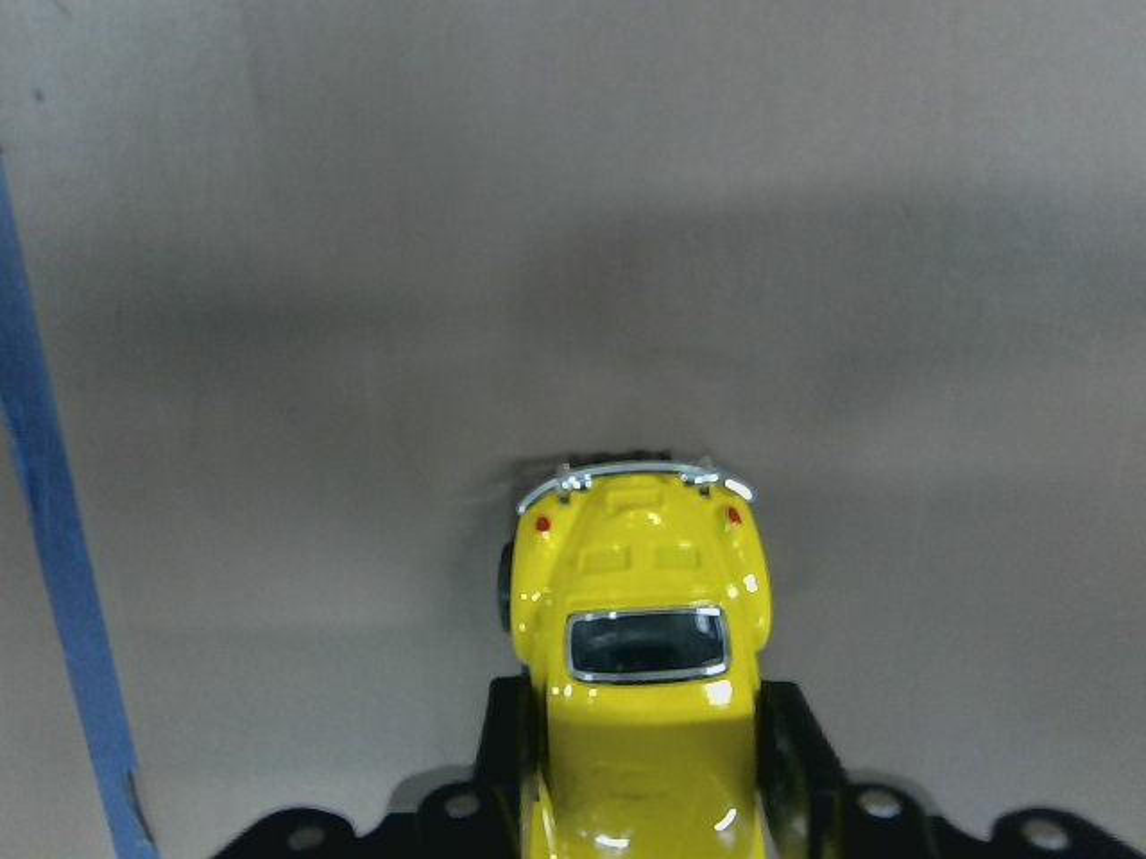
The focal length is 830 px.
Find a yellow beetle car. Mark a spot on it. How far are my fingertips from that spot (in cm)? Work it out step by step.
Where the fingertips would meet: pixel (641, 729), depth ≈ 16.0 cm
Yellow beetle car: pixel (634, 568), depth ≈ 13.8 cm
Ahead = object depth - fingertip depth = 13.8 - 16.0 = -2.2 cm
Right of the fingertips ≈ -0.3 cm
Down from the fingertips ≈ -3.5 cm
Distance = √(ahead² + right² + down²) = √((-2.2)² + (-0.3)² + (-3.5)²) = 4.1 cm
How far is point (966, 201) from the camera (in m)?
0.138
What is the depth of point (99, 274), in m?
0.143
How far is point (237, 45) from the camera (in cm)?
13.1
